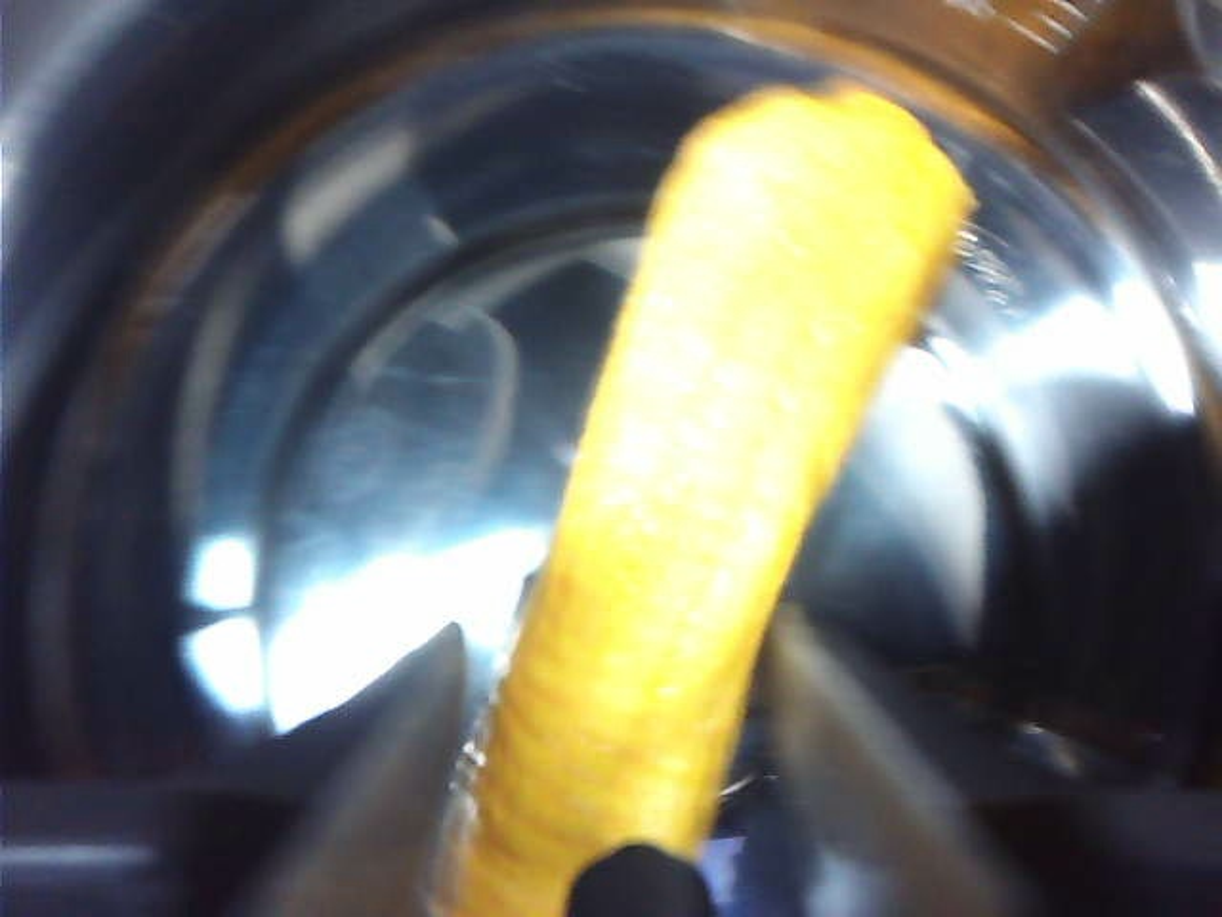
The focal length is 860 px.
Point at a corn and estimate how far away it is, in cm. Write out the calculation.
Position in the image: (726, 497)
Opposite edges: (571, 466), (792, 560)
Size in pixels = √((792 − 571)² + (560 − 466)²) = 240 px
Real size ≈ 3.1 cm
Depth = focal length × real size ÷ size in pixels = 860 × 3.1 ÷ 240 = 11.1 cm
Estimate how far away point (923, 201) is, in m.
0.112
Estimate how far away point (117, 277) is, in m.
0.129
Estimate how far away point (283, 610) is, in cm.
16.5
